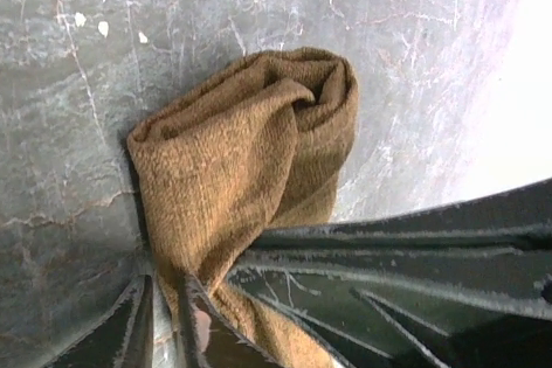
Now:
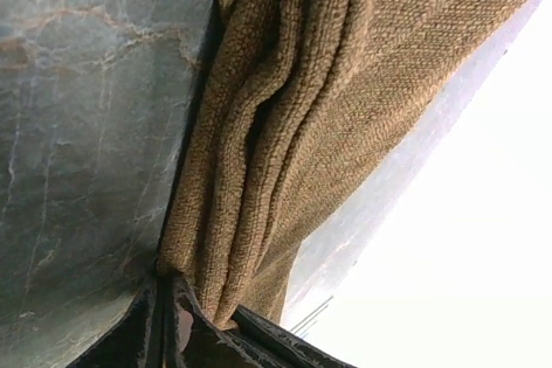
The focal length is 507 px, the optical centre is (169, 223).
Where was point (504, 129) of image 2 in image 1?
[530, 144]
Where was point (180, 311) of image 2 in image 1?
on the gripper
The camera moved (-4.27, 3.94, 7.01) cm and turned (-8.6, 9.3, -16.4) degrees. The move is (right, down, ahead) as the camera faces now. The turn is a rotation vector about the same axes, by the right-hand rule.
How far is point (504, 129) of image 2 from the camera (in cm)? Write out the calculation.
Same point in image 1: (530, 144)
Lens distortion: small
Without the rotation = (530, 144) rotated by (8.6, -9.3, 16.4) degrees = (441, 164)
Parallax in x = 441 − 504 = -63 px
Pixels from centre = 441 − 169 = 272 px
Depth = (focal length × move right − pixels from centre × move ahead) ÷ parallax = (507 × (-4.27) − 272 × 7.01) ÷ (-63) = (-2164.89 − 1906.72) ÷ (-63) = -4071.61 ÷ (-63) = 64.6 cm
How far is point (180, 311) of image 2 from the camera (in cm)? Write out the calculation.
Same point in image 1: it moves with the camera, so can't triangulate
Estimated depth ≈ 11.1 cm
